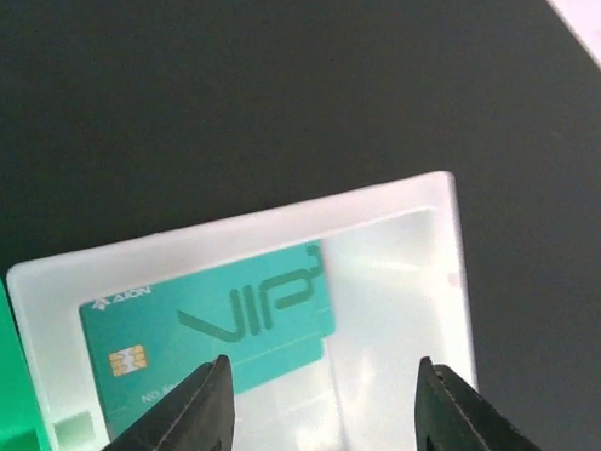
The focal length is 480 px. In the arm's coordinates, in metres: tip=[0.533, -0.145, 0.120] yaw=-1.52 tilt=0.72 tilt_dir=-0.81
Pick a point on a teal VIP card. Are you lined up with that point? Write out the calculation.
Teal VIP card: pixel (257, 310)
Spot straight below the gripper: (187, 313)
Offset right in the image ≈ 0.027 m
Offset up in the image ≈ -0.001 m
Image right, in the arm's axes = (cos(yaw), sin(yaw)) = (cos(-1.52), sin(-1.52)) = (0.051, -0.999)
Image up, in the arm's axes = (-sin(yaw), cos(yaw)) = (0.999, 0.051)
Move = offset right * image right + offset up * image up = 0.027 * (0.051, -0.999) + (-0.001) * (0.999, 0.051) = (0.000, -0.027) m
Goal = tip + move = (0.533, -0.145) + (0.000, -0.027) = (0.533, -0.172) m
Distance to move = sqrt(0.000^2 + (-0.027)^2) = 0.027 m
Lined up (within 0.02 m)? 0.027 >= 0.02, so no
